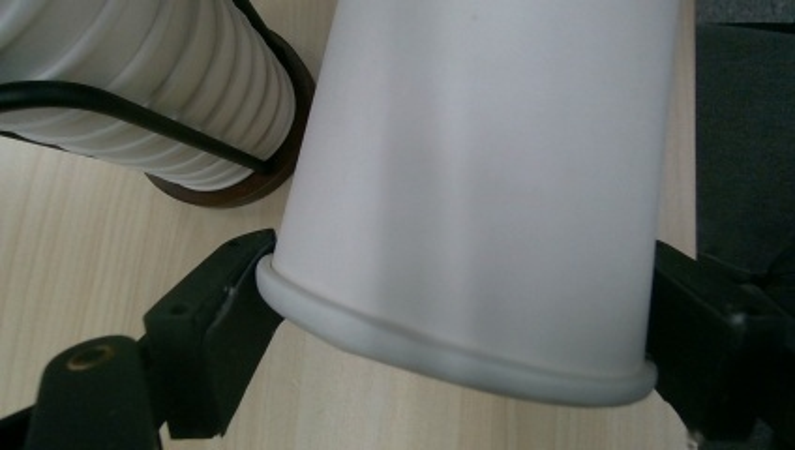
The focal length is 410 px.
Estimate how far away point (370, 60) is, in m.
0.065
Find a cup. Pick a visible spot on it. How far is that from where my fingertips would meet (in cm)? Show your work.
Where the fingertips would meet: pixel (432, 252), depth ≈ 11.4 cm
Cup: pixel (479, 188), depth ≈ 5.7 cm
Forward = object depth - fingertip depth = 5.7 - 11.4 = -5.7 cm
Right of the fingertips ≈ 0.2 cm
Down from the fingertips ≈ -1.3 cm
Total distance = sqrt(forward^2 + right^2 + down^2) = sqrt((-5.7)^2 + 0.2^2 + (-1.3)^2) = 5.8 cm
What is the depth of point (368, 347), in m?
0.056
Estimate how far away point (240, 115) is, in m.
0.174
